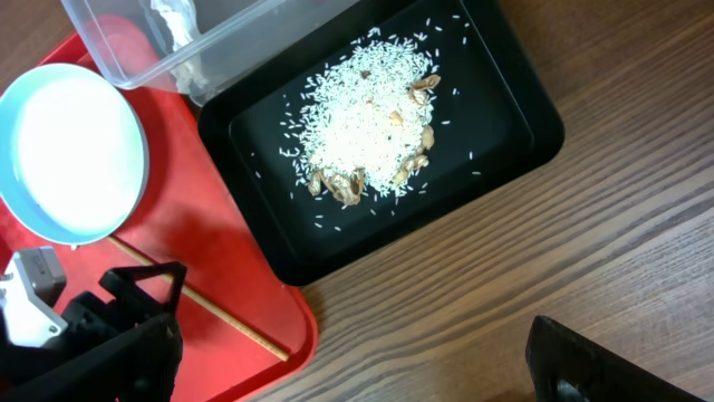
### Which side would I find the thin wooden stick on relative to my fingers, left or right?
left

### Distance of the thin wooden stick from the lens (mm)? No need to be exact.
390 millimeters

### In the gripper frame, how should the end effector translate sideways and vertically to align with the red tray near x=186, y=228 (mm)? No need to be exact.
left by 176 millimeters, then down by 112 millimeters

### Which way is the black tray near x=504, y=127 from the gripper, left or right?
right

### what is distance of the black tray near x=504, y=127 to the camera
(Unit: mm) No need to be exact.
318 millimeters

